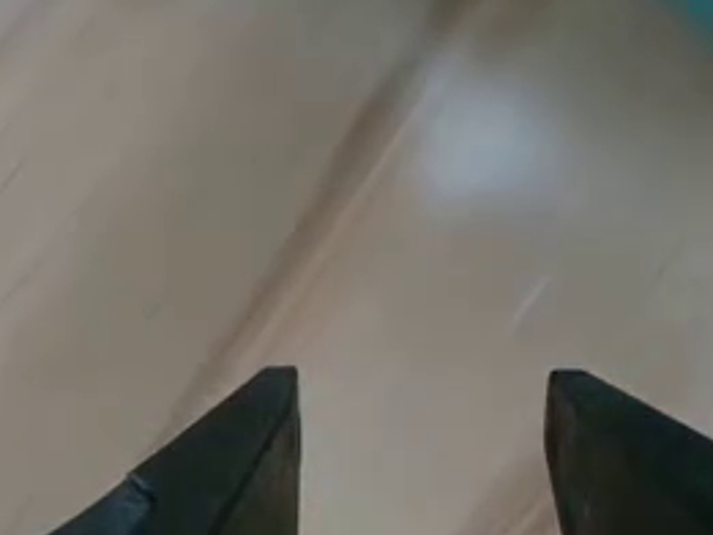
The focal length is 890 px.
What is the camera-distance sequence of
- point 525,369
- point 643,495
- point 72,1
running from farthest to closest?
point 525,369, point 72,1, point 643,495

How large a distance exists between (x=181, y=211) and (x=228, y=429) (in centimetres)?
7.0

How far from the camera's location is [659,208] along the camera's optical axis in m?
0.160

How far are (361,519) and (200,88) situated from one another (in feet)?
0.269

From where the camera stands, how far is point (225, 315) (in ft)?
0.501

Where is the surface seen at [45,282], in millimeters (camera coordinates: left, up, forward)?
(52, -3, 148)

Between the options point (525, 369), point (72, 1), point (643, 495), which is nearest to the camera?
point (643, 495)

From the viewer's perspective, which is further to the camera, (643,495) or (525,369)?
(525,369)

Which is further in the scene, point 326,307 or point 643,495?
point 326,307

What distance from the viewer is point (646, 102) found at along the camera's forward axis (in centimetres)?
15.7

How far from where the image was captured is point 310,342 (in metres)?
0.155

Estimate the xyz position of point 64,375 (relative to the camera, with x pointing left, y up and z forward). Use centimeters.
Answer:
(5.0, -1.8, 15.1)

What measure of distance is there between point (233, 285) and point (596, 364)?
68 millimetres

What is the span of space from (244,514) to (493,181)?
0.096 metres

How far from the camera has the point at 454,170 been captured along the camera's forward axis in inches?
6.06

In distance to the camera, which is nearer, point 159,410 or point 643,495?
point 643,495

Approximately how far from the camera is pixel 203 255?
0.494 ft

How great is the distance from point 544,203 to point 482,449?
0.151ft

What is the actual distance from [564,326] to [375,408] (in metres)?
0.037

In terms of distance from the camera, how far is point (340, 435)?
0.521ft

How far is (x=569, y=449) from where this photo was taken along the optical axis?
0.097 meters

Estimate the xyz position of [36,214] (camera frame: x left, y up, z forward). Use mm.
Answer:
(53, 9, 146)

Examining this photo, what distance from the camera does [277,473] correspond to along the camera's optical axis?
3.36 inches
